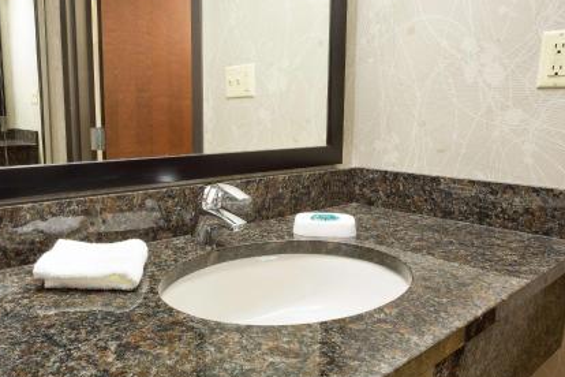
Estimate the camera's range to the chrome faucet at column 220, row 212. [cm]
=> That's 104.1cm.
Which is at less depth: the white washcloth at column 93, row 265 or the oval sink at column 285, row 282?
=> It's the white washcloth.
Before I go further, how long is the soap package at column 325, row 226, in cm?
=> 11.2cm.
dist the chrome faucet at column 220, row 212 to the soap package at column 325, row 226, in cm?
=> Roughly 19.2cm.
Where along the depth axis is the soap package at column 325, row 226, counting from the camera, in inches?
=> Close to 43.8in.
